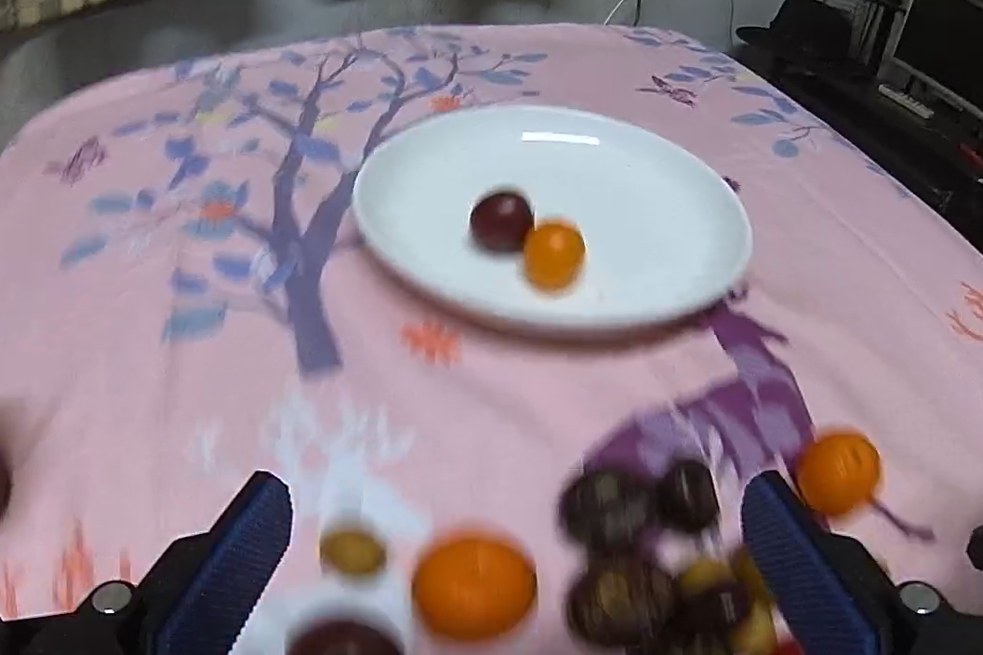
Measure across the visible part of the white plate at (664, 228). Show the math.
Physical size ≈ 25.0 cm
Opposite edges: (355, 184), (750, 254)
Apparent size = √((750 - 355)² + (254 - 184)²) = 401 px
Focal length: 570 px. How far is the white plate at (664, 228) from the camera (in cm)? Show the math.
Distance = focal length · physical size / apparent size = 570 · 25.0 / 401 = 35.5 cm
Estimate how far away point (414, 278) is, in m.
0.284
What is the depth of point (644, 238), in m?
0.376
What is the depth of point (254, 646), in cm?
17.5
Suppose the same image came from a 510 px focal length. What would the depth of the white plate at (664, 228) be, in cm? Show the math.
Distance = focal length · physical size / apparent size = 510 · 25.0 / 401 = 31.8 cm
